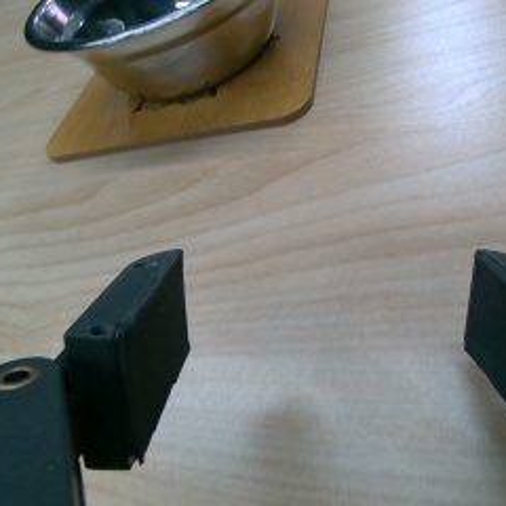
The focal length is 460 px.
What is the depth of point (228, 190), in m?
0.177
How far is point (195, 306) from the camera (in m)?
0.147
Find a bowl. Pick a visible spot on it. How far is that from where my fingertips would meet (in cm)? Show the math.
Where the fingertips would meet: at (326, 279), depth ≈ 11.2 cm
Bowl: at (163, 43), depth ≈ 17.8 cm
Forward = object depth - fingertip depth = 17.8 - 11.2 = 6.6 cm
Right of the fingertips ≈ -5.8 cm
Down from the fingertips ≈ -8.8 cm
Straight-line distance = √(forward² + right² + down²) = √(6.6² + (-5.8)² + (-8.8)²) = 12.4 cm
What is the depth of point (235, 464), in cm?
11.3
